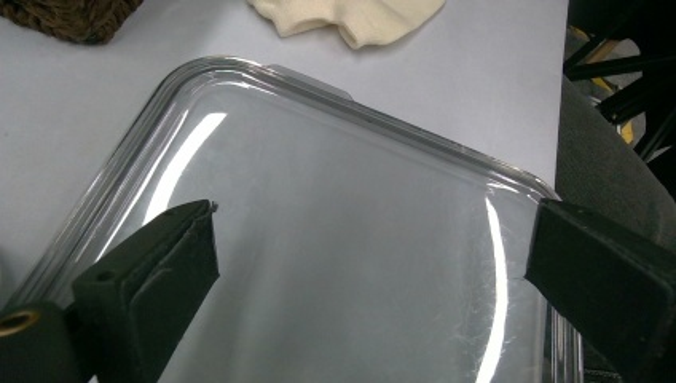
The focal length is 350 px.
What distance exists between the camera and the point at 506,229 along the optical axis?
6.51 inches

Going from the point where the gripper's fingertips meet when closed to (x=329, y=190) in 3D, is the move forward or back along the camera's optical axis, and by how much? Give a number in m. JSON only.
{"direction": "forward", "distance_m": 0.036}

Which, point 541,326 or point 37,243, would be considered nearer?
point 37,243

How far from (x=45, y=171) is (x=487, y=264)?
0.593ft

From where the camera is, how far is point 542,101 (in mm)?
207

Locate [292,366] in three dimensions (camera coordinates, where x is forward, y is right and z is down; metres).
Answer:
(0.121, -0.016, 0.061)

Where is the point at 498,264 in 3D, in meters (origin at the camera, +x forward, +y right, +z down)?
(0.157, 0.073, 0.033)

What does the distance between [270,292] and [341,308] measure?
0.028 m

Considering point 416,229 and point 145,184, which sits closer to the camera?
point 145,184

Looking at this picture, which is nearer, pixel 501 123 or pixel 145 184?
pixel 145 184

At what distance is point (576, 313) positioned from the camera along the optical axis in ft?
0.239

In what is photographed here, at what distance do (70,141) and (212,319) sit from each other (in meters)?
0.087

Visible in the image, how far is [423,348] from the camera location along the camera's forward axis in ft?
0.442

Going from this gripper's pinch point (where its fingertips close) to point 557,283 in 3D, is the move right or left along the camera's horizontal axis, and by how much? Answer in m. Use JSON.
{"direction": "right", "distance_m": 0.039}

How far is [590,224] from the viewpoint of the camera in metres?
0.070

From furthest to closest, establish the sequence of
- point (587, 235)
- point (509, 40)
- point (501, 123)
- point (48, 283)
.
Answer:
point (509, 40) → point (501, 123) → point (48, 283) → point (587, 235)

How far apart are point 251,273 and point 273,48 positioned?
10.9 centimetres

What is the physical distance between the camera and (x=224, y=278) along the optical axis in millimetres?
126

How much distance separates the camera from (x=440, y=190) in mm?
164

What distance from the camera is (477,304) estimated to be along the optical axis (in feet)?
0.484

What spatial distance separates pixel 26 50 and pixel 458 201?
194 mm

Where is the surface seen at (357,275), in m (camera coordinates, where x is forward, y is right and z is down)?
(0.139, 0.008, 0.033)

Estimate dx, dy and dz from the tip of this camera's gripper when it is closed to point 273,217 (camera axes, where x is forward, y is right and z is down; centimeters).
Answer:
(2.5, -3.5, 0.3)

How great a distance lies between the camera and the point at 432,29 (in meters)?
0.205

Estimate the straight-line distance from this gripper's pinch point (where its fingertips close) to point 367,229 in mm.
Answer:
35

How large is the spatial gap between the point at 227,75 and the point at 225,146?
0.117ft

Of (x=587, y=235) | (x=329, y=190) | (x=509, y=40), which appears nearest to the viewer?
(x=587, y=235)
